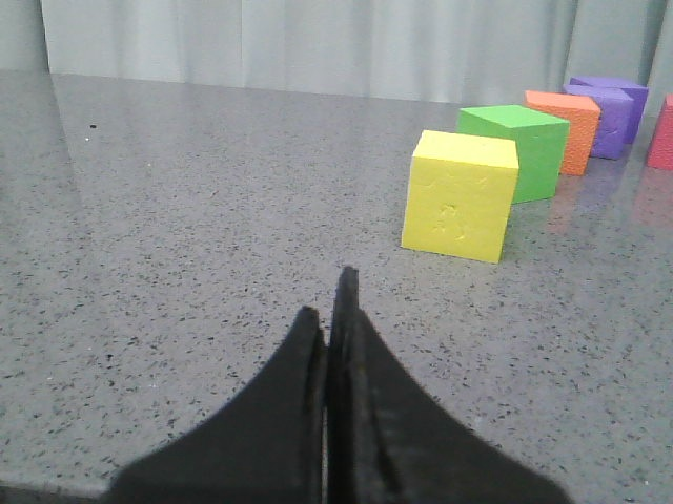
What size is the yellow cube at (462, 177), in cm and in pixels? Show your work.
Real size ≈ 7.8 cm
Endpoints: (450, 254), (470, 136)
Apparent size = √((470 - 450)² + (254 - 136)²) = 120 px
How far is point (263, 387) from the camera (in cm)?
8.3
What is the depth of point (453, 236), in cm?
31.2
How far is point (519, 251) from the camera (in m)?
0.328
